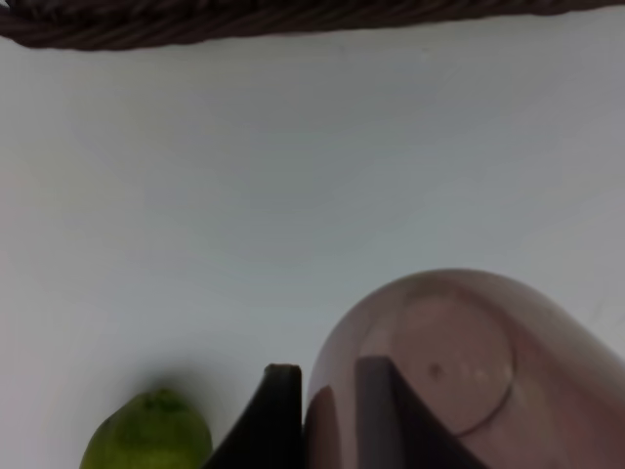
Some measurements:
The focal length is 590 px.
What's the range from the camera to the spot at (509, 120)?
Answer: The depth is 31.0 centimeters.
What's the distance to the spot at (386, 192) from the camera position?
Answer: The spot at (386, 192) sits about 31.0 centimeters away.
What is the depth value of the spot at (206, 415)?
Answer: Approximately 31.7 centimeters.
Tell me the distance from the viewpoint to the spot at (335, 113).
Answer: Approximately 30.5 centimeters.
